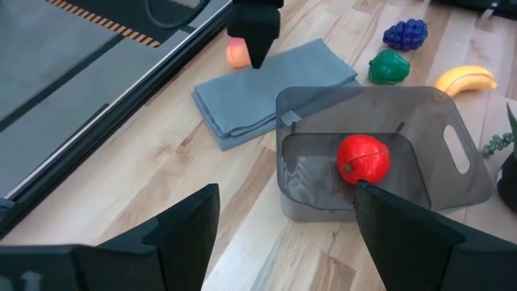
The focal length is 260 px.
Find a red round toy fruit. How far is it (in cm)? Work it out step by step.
Location: (363, 153)
Endpoints: (337, 159), (389, 159)
Size in the image = 389 - 337 = 52 px
True size ~ 5.7 cm
Distance from the camera = focal length * true size / size in the image = 260 * 5.7 / 52 = 28.5 cm
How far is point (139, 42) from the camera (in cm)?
185.3
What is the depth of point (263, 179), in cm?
32.8
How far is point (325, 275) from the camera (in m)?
0.27
